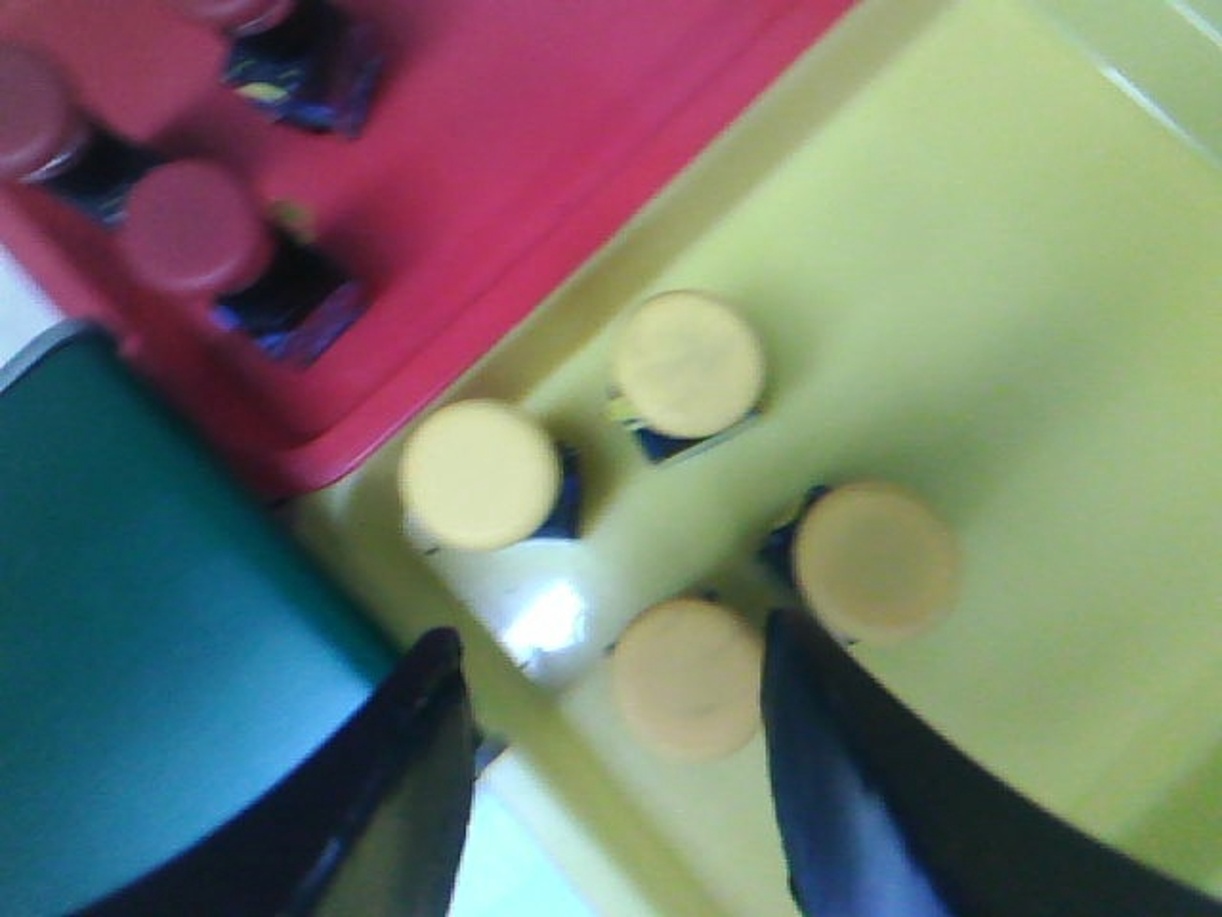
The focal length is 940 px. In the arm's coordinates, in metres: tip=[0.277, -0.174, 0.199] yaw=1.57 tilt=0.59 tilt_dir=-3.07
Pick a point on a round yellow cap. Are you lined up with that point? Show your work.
Round yellow cap: pixel (690, 358)
Going straight down, the gripper lands at: (651, 677)
Error right in the picture: about 0.012 m
Error up in the picture: about 0.076 m
Picture right, in the arm's axes = (cos(yaw), sin(yaw)) = (cos(1.57), sin(1.57)) = (0.001, 1.000)
Picture up, in the arm's axes = (-sin(yaw), cos(yaw)) = (-1.000, 0.001)
Move = error right * picture right + error up * picture up = 0.012 * (0.001, 1.000) + 0.076 * (-1.000, 0.001) = (-0.076, 0.012) m
Target = tip + move = (0.277, -0.174) + (-0.076, 0.012) = (0.201, -0.162) m
Length of the move = sqrt((-0.076)^2 + 0.012^2) = 0.077 m
Lined up (within 0.02 m)? 0.077 >= 0.02, so no
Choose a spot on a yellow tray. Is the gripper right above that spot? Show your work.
Yellow tray: pixel (965, 243)
Going straight down, the gripper lands at: (651, 677)
Error right in the picture: about 0.105 m
Error up in the picture: about 0.133 m
Picture right, in the arm's axes = (cos(yaw), sin(yaw)) = (cos(1.57), sin(1.57)) = (0.001, 1.000)
Picture up, in the arm's axes = (-sin(yaw), cos(yaw)) = (-1.000, 0.001)
Move = error right * picture right + error up * picture up = 0.105 * (0.001, 1.000) + 0.133 * (-1.000, 0.001) = (-0.133, 0.105) m
Target = tip + move = (0.277, -0.174) + (-0.133, 0.105) = (0.144, -0.069) m
Length of the move = sqrt((-0.133)^2 + 0.105^2) = 0.169 m
Lined up (within 0.02 m)? 0.169 >= 0.02, so no
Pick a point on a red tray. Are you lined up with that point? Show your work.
Red tray: pixel (527, 123)
Going straight down, the gripper lands at: (651, 677)
Error right in the picture: about -0.037 m
Error up in the picture: about 0.184 m
Picture right, in the arm's axes = (cos(yaw), sin(yaw)) = (cos(1.57), sin(1.57)) = (0.001, 1.000)
Picture up, in the arm's axes = (-sin(yaw), cos(yaw)) = (-1.000, 0.001)
Move = error right * picture right + error up * picture up = -0.037 * (0.001, 1.000) + 0.184 * (-1.000, 0.001) = (-0.184, -0.037) m
Target = tip + move = (0.277, -0.174) + (-0.184, -0.037) = (0.093, -0.211) m
Length of the move = sqrt((-0.184)^2 + (-0.037)^2) = 0.188 m
Lined up (within 0.02 m)? 0.188 >= 0.02, so no
